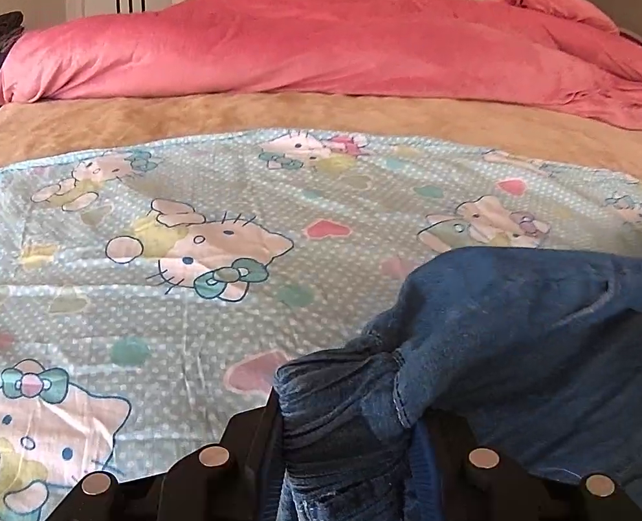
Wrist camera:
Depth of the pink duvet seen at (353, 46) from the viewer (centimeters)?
53.2 centimeters
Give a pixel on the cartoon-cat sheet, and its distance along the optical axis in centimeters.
(107, 273), 24.2 centimeters
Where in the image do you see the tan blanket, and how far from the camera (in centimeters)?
(288, 117), 45.4 centimeters
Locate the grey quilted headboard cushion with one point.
not in this picture
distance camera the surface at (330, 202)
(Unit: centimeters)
31.9 centimeters
